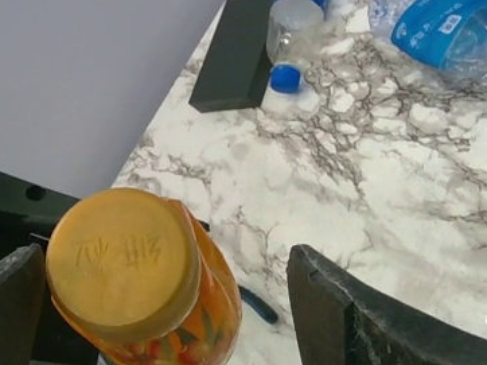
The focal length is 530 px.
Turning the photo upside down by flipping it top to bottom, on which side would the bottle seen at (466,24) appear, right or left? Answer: right
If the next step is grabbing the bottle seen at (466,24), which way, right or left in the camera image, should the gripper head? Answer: right
